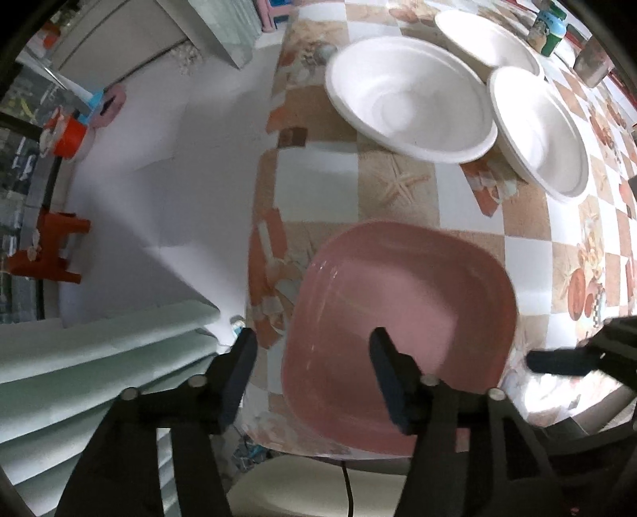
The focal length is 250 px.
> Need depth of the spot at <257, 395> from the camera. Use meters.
Approx. 0.191 meters
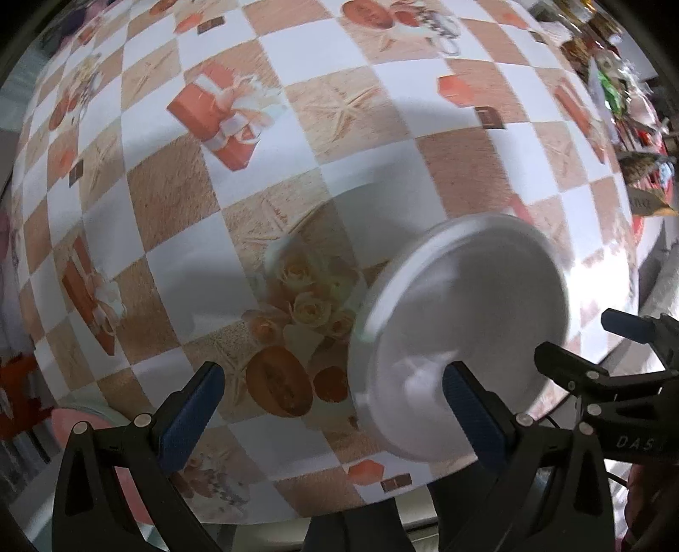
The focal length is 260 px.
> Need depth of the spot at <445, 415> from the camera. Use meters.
Approx. 0.150 meters
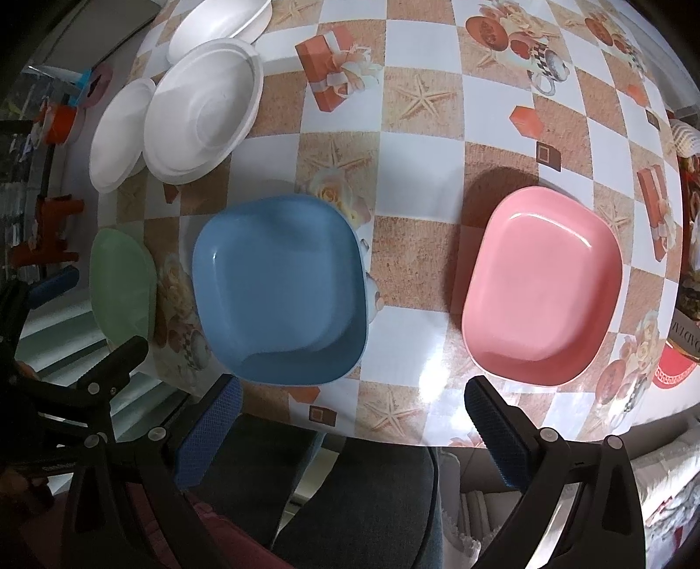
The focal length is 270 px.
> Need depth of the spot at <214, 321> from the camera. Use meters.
Approx. 0.238 meters
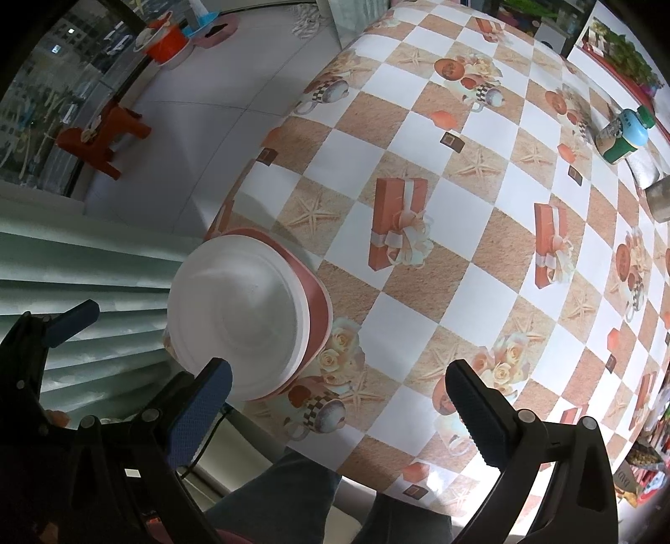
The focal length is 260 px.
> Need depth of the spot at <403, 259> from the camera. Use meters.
Approx. 0.209 meters
